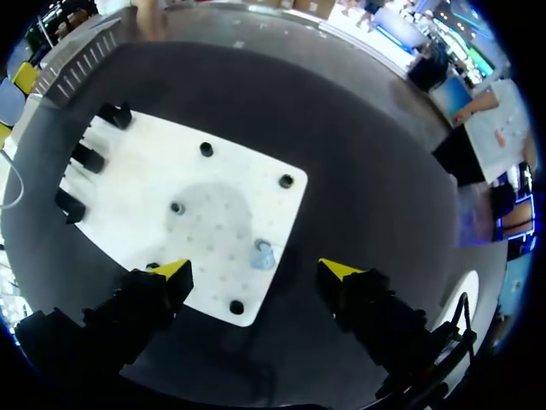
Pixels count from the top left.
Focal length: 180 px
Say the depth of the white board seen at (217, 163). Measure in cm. 16.3 centimetres.
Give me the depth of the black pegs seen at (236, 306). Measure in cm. 13.5 centimetres.
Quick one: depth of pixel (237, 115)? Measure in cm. 18.3 centimetres.
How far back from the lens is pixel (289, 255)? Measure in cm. 16.0 centimetres.
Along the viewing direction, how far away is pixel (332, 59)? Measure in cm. 26.0 centimetres.
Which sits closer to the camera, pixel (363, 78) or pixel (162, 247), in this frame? Pixel (162, 247).
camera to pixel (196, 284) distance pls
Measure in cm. 13.9 centimetres.
